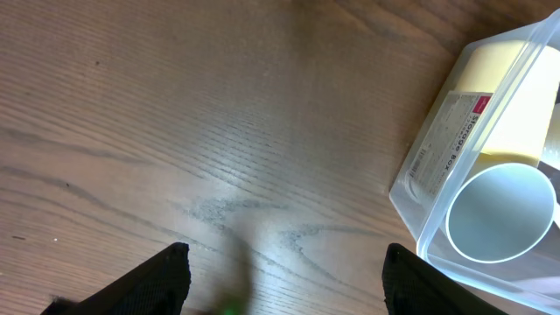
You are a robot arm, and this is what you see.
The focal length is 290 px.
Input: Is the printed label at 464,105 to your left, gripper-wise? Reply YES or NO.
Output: NO
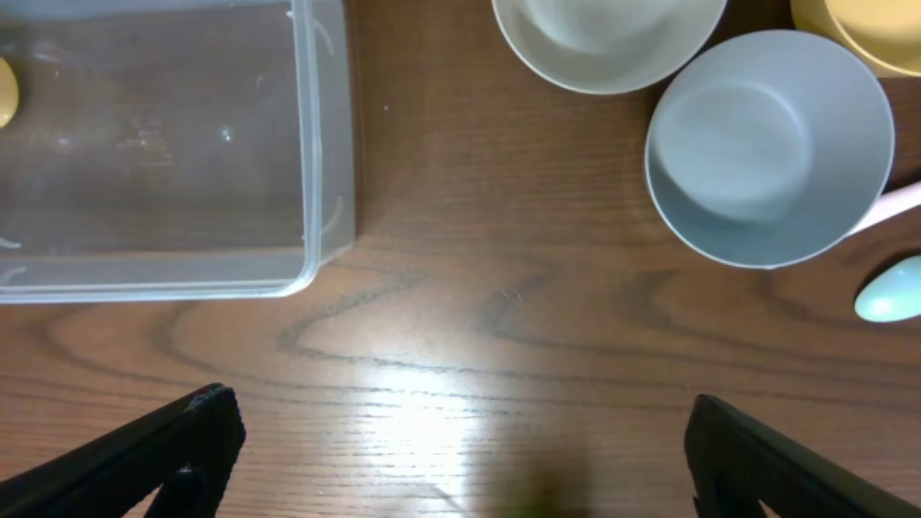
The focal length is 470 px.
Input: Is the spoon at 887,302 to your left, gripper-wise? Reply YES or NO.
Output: NO
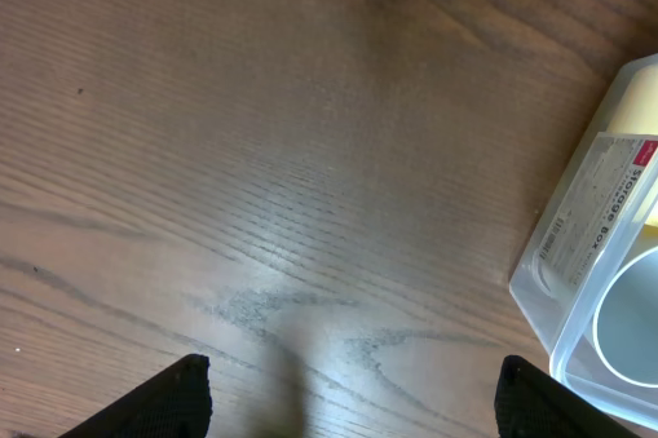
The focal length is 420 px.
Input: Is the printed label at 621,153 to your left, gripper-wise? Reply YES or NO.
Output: NO
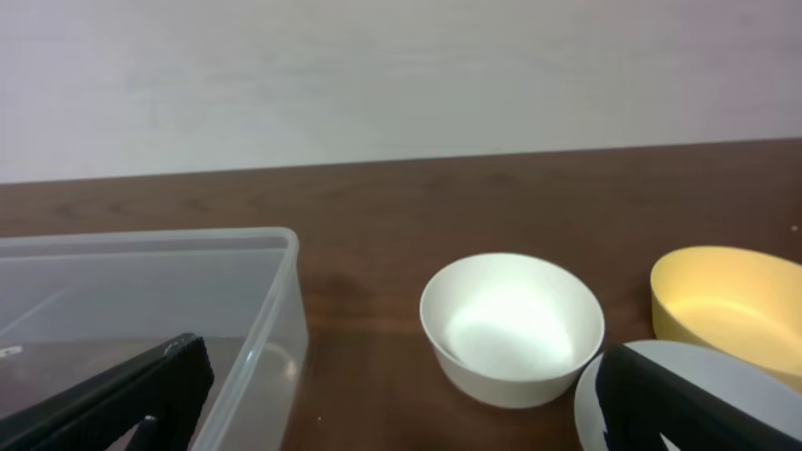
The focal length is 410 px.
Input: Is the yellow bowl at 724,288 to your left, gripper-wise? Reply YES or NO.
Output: NO
